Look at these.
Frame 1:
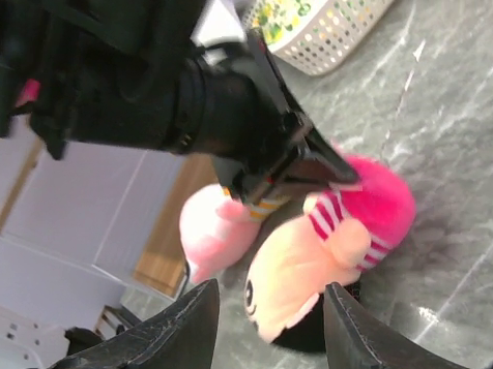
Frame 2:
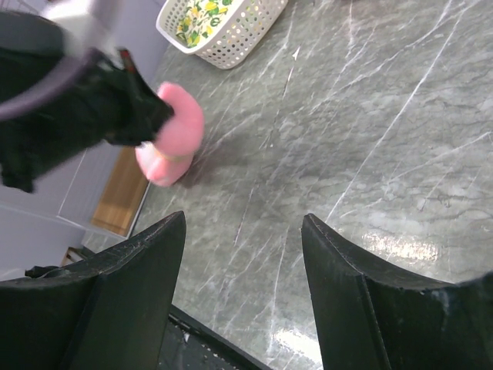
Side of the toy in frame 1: right.
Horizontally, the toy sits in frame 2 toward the left.
